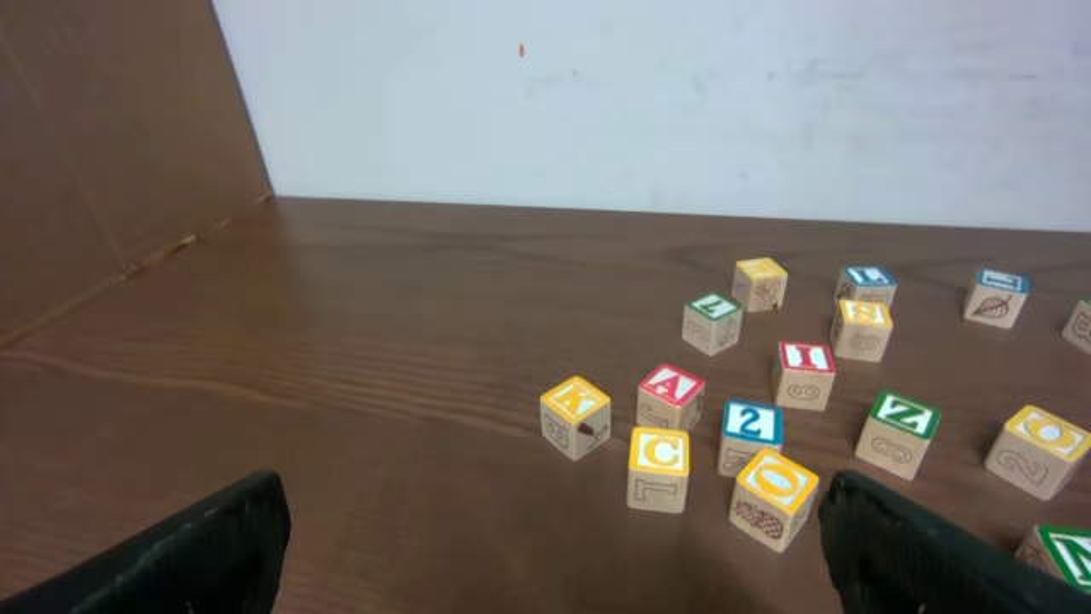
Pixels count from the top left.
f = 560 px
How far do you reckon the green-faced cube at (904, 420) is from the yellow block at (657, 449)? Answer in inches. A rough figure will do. From the green-faced cube at (904, 420) to the yellow block at (657, 449) it is 5 in.
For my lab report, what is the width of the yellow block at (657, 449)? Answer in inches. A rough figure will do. The yellow block at (657, 449) has a width of 1 in.
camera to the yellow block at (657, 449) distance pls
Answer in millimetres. From where the picture was taken, the yellow block at (657, 449) is about 283 mm away.
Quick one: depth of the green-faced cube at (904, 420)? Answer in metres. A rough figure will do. The estimated depth of the green-faced cube at (904, 420) from the camera is 0.29 m.
